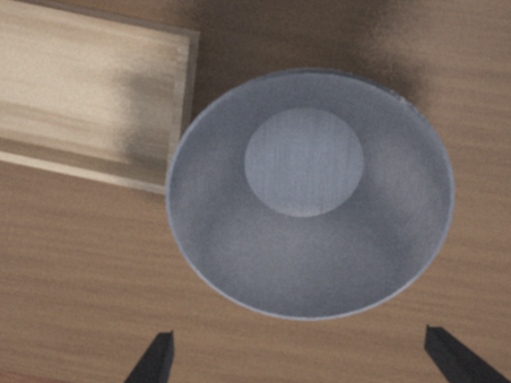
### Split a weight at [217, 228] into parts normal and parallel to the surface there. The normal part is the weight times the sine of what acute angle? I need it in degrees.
28

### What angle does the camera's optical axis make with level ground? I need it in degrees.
63

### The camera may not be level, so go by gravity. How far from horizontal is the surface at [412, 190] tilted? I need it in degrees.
62

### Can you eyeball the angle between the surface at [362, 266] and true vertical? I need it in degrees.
25

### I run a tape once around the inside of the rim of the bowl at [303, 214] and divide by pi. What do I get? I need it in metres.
0.098

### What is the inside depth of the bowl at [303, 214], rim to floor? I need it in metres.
0.044

